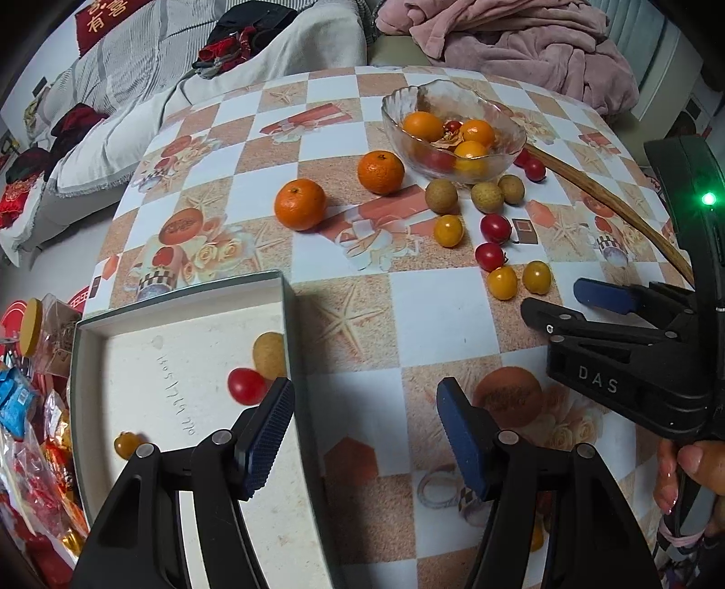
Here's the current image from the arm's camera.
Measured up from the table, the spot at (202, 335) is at 0 inches.
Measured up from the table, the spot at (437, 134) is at 1 inch.
